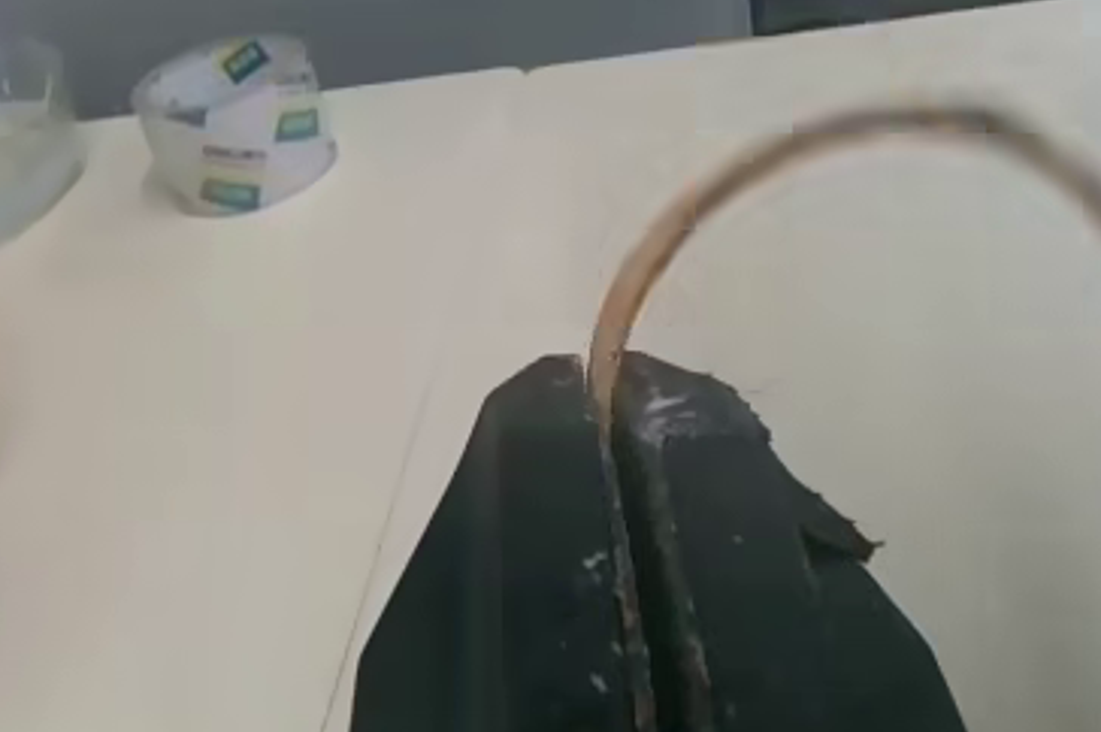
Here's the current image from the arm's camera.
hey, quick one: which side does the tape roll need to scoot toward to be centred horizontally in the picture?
right
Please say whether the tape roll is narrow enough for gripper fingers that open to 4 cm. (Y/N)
N
